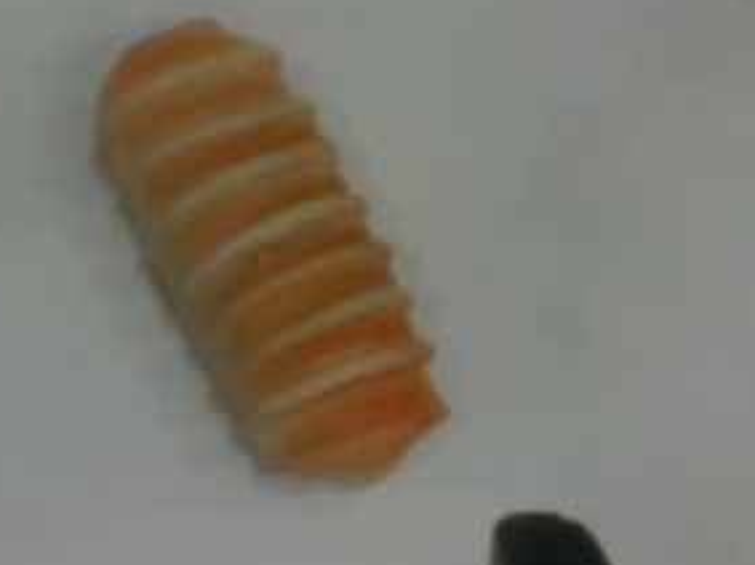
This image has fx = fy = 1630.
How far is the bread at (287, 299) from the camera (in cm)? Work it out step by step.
Actual size: about 14.7 cm
Edges: (149, 37), (381, 475)
Size in the image = sqrt((381 - 149)^2 + (475 - 37)^2) = 496 px
Distance = focal length * actual size / size in the image = 1630 * 14.7 / 496 = 48.3 cm
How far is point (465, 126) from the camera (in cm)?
52.1
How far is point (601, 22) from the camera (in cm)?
53.5
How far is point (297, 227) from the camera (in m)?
0.463
